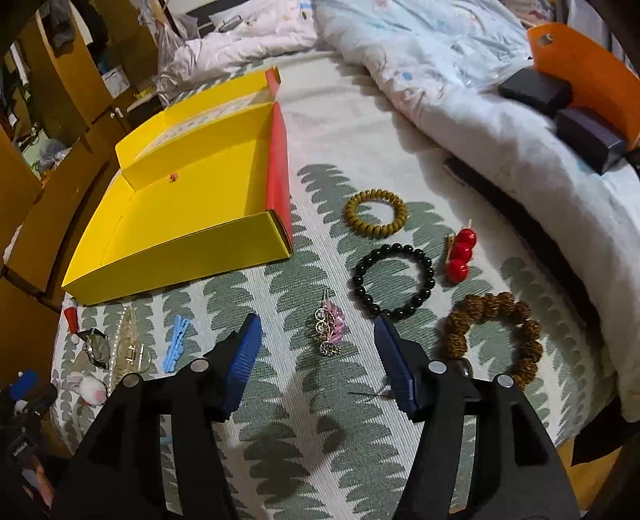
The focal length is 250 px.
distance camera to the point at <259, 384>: 16.9 cm.
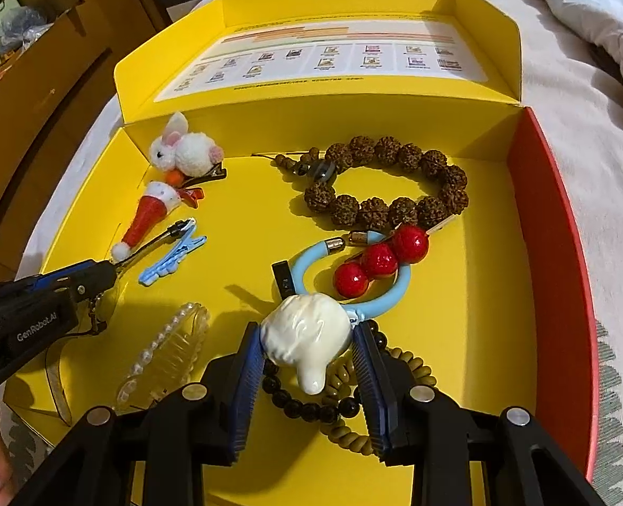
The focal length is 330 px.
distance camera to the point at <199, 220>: 23.5 cm.
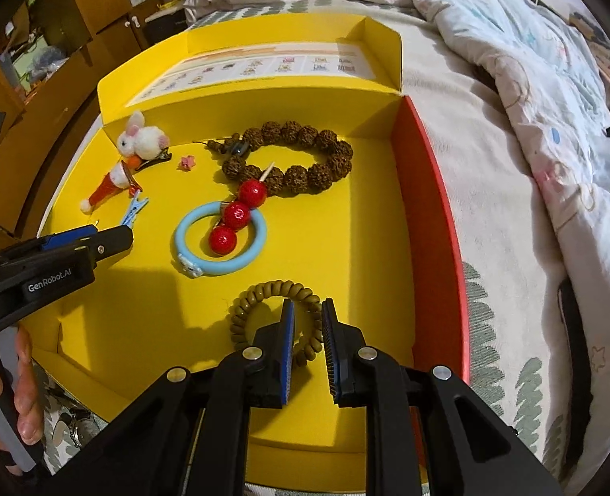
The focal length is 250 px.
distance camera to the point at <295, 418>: 11.9 cm.
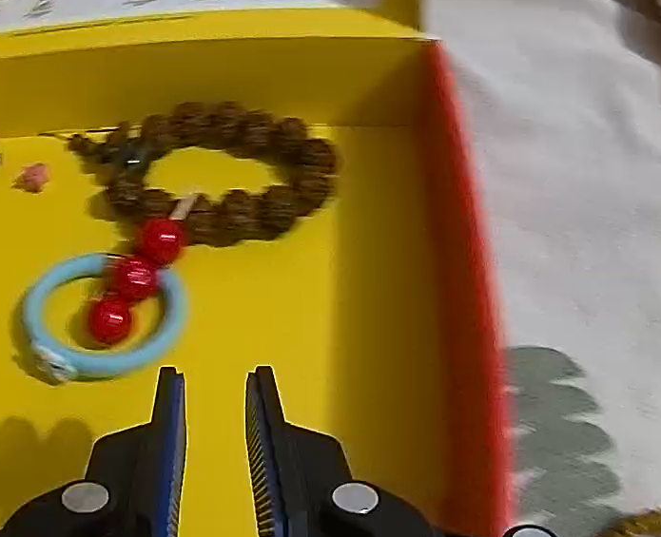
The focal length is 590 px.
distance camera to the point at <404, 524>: 7.8 cm.
